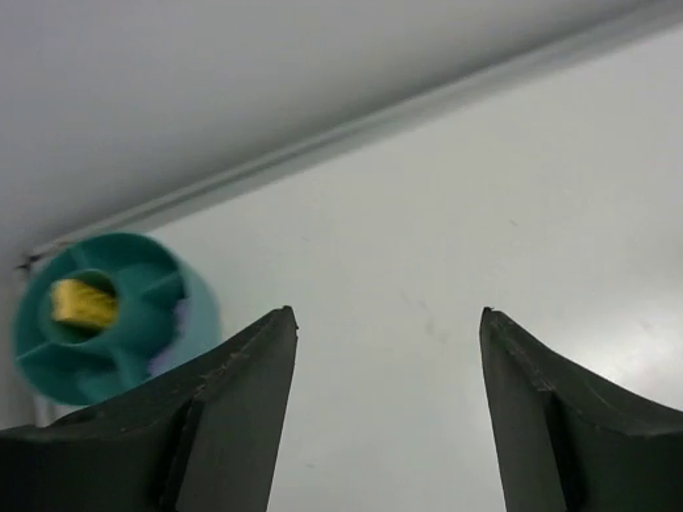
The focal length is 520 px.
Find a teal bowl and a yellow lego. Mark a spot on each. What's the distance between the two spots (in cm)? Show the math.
Teal bowl: at (165, 324), depth ≈ 45.6 cm
Yellow lego: at (80, 304), depth ≈ 40.3 cm
Difference across the image ≈ 4.7 cm
Depth difference = 45.6 − 40.3 = 5.3 cm
Total distance = √(difference across the image² + depth difference²) = √(4.7² + 5.3²) = 7.1 cm
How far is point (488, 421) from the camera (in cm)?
46.4
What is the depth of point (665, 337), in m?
0.48
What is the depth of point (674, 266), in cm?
50.9
